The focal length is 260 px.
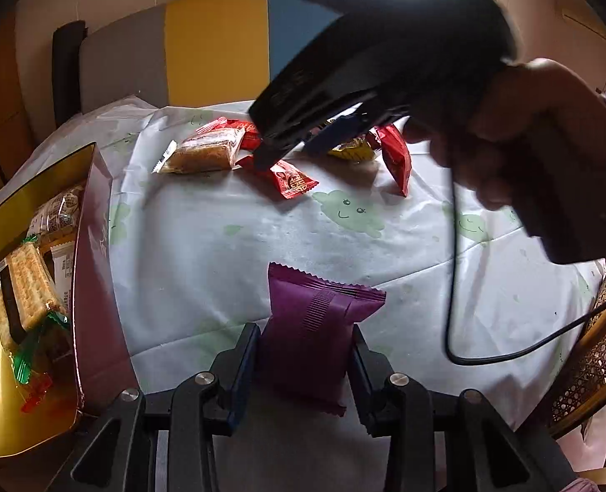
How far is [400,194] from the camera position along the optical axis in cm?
23.7

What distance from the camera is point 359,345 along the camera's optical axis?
93mm

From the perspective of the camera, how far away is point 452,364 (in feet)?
0.393

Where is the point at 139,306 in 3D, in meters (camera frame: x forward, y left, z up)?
(0.131, 0.100, -0.036)

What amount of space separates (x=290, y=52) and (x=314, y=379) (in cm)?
102.7

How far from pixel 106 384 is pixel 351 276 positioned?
5.76 inches

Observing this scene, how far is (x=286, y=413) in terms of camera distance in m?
0.100

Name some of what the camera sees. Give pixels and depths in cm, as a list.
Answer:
- matt purple wrapper (311, 338): 9.9 cm

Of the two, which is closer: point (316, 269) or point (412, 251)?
point (316, 269)

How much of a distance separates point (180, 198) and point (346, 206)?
14.2cm

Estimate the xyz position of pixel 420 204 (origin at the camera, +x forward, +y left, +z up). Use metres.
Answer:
(0.228, -0.113, 0.041)

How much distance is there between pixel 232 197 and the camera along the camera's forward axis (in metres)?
0.204

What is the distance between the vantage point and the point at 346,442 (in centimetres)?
9.1

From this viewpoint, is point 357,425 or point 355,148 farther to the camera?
point 355,148

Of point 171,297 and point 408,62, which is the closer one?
point 408,62

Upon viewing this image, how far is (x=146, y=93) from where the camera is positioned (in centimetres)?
67.4

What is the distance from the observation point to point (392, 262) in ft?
0.560

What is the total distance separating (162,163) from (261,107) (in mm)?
160
